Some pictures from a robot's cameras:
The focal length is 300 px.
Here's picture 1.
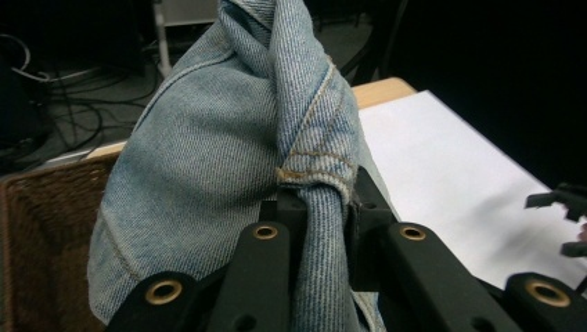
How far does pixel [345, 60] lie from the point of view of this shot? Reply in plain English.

I'd estimate 221.5 cm.

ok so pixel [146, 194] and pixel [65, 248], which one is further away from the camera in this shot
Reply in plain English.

Pixel [65, 248], I'd say.

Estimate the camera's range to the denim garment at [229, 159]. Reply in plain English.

Somewhere near 11.4 cm.

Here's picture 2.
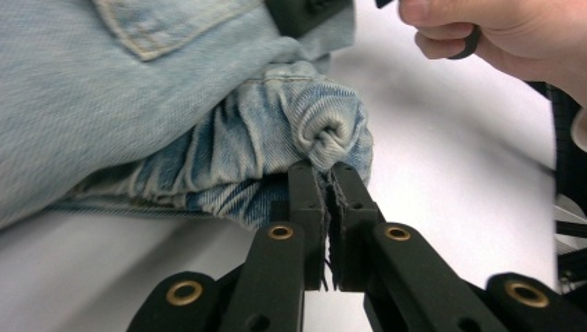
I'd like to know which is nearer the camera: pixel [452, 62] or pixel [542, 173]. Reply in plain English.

Pixel [542, 173] is closer.

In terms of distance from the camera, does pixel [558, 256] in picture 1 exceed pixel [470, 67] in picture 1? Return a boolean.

false

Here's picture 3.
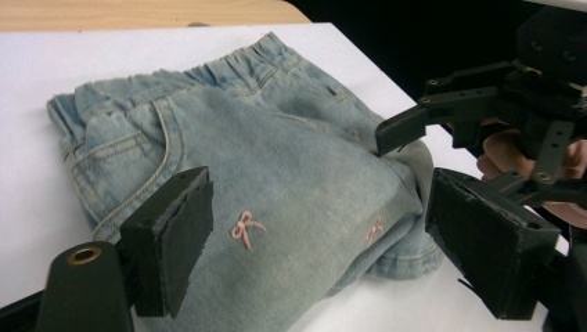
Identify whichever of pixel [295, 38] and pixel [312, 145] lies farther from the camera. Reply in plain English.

I think pixel [295, 38].

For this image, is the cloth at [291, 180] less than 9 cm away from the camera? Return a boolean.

false

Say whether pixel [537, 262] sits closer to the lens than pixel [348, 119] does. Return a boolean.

true

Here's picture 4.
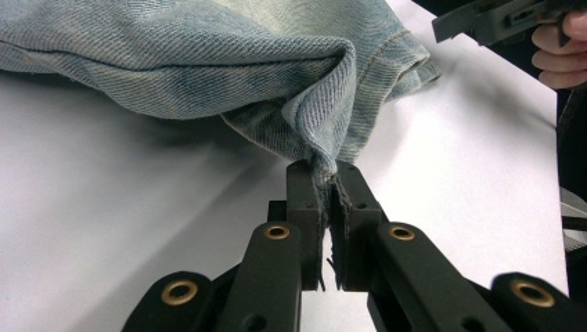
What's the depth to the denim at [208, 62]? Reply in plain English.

I'd estimate 10.0 cm.

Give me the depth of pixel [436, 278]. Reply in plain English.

It's about 5.7 cm away.

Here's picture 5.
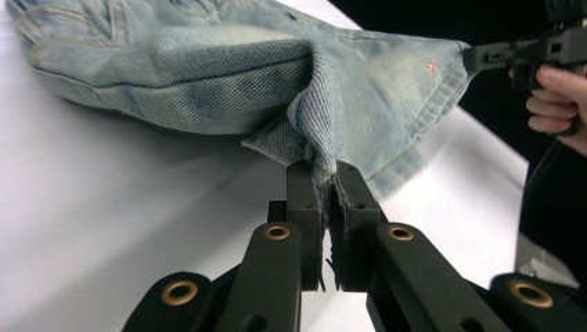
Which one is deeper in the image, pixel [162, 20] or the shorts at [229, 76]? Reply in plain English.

It's pixel [162, 20].

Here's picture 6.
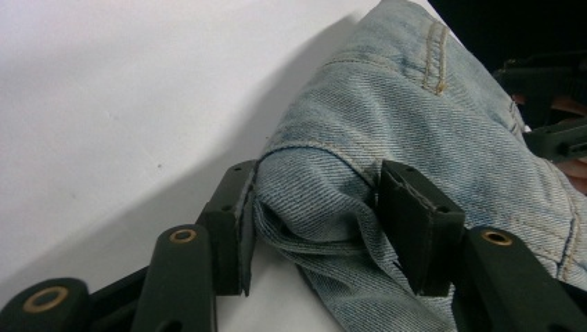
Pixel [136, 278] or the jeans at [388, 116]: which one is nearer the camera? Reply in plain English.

The nearer one is pixel [136, 278].

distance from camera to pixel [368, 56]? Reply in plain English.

Roughly 11.9 cm.

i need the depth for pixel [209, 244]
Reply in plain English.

Looks like 6.1 cm.

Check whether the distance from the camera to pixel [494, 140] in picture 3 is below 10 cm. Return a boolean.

false

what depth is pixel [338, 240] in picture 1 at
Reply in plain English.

Roughly 7.8 cm.

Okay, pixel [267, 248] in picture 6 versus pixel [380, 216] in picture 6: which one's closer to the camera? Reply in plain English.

That's pixel [380, 216] in picture 6.

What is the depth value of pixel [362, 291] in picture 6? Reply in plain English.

I'd say 9.3 cm.

